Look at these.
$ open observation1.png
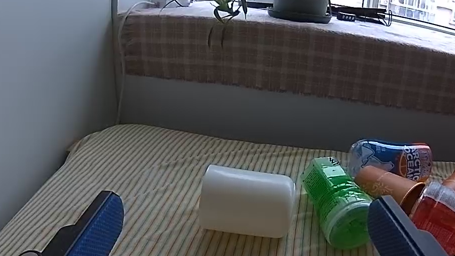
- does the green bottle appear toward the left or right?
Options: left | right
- right
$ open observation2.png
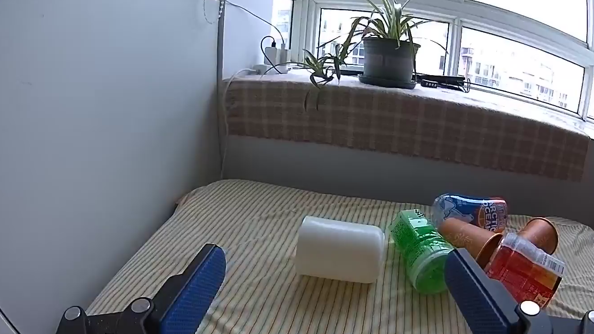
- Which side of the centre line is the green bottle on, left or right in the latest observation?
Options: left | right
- right
